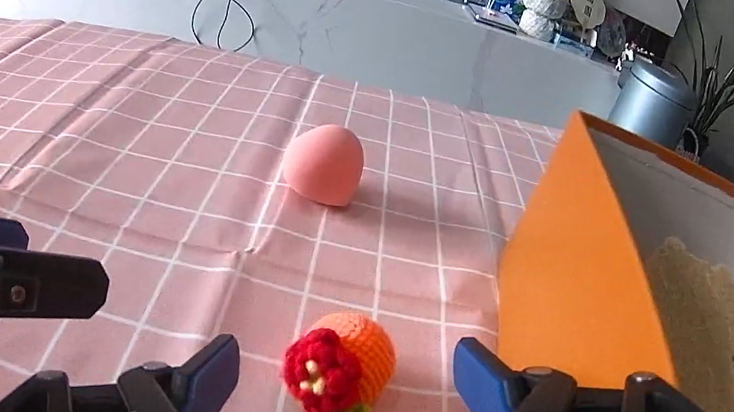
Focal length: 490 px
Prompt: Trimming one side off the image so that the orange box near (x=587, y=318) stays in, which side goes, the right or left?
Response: Left.

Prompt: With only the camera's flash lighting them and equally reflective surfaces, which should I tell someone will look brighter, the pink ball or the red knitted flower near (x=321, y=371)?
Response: The red knitted flower.

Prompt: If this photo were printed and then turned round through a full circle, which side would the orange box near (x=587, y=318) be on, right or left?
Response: Right.

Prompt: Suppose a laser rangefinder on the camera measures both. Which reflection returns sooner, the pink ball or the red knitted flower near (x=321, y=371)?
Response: The red knitted flower.

